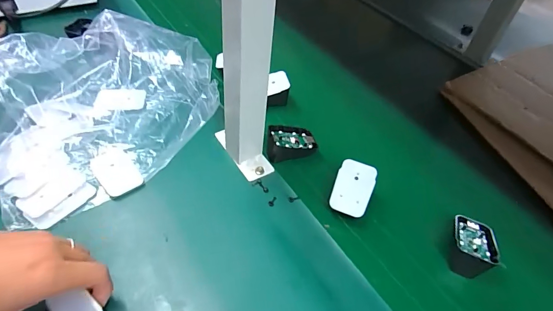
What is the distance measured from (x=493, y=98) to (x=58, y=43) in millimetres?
679

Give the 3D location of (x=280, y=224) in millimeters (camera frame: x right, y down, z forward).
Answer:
(4, 81, 409)

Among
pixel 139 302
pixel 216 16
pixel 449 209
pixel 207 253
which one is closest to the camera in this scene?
pixel 139 302

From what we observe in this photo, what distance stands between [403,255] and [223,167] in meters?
0.244

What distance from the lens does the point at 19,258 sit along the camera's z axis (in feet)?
0.871

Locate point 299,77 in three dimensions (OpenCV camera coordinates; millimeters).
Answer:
(38, -129, 581)

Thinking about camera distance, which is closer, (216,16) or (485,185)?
(485,185)

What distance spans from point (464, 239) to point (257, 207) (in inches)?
9.48

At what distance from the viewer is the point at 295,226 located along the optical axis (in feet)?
1.340

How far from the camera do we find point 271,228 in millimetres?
406

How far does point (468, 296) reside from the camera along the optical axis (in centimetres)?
38.4

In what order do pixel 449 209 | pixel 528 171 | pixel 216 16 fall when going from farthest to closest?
pixel 216 16, pixel 528 171, pixel 449 209

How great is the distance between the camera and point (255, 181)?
44.9 cm

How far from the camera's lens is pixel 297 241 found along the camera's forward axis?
397mm

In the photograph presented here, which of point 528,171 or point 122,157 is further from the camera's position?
point 528,171

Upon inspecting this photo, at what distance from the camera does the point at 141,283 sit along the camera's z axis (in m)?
0.350

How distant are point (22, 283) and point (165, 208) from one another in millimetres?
167

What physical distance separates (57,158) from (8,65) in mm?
122

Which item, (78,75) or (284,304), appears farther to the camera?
(78,75)

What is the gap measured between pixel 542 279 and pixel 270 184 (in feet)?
1.102

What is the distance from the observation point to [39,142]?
0.452 metres

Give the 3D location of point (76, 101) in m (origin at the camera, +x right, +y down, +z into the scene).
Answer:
(-0.302, -0.082, 0.529)

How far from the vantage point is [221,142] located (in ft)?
1.622
